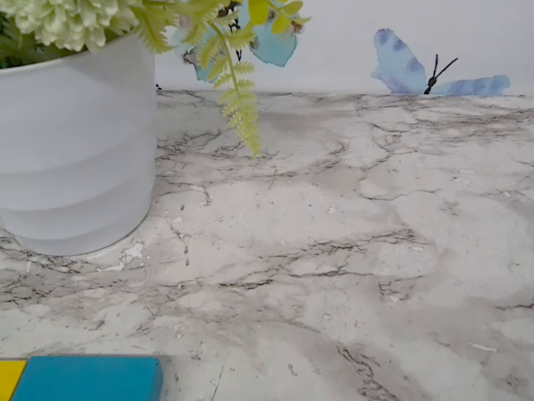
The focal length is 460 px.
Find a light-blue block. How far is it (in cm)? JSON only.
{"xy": [81, 396], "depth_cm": 19.5}
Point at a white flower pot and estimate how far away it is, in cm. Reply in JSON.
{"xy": [45, 136], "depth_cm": 21.0}
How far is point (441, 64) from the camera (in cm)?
44.4
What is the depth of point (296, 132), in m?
0.380
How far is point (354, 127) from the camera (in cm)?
38.6
